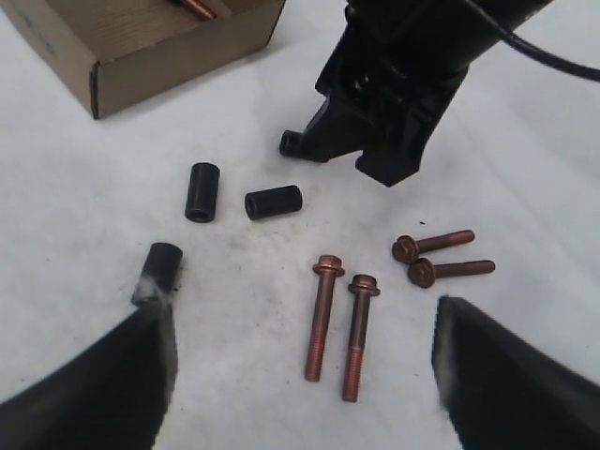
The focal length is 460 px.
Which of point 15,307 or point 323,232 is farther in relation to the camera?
point 323,232

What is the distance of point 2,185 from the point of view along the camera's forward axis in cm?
25.0

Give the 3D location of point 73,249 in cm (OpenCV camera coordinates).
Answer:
(-12.1, 2.4, 24.8)

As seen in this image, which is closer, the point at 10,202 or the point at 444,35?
the point at 444,35

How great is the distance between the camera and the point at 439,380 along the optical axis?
11.6 centimetres

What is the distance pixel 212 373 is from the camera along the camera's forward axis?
0.803 feet

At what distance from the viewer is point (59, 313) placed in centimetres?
23.2

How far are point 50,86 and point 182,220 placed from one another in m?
0.12

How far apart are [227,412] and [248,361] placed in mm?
28

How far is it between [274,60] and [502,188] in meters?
0.22

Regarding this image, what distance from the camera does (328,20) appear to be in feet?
1.33

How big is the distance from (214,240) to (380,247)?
4.52 inches

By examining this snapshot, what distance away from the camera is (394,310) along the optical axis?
301 mm

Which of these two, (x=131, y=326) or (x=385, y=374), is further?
(x=385, y=374)

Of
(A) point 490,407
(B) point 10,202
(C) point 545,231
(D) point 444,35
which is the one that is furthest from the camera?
(C) point 545,231

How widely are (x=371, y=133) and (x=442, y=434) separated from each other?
0.595 ft

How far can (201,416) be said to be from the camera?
0.23 metres

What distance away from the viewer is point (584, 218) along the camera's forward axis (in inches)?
16.03

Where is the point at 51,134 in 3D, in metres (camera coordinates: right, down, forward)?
(-0.145, -0.041, 0.272)

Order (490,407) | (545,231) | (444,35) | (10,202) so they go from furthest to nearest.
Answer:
(545,231) → (10,202) → (444,35) → (490,407)

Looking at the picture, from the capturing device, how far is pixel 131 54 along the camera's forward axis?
25.8 centimetres

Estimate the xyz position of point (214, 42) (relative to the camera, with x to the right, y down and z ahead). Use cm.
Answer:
(-5.7, -10.6, 30.5)

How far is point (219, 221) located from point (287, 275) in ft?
0.17
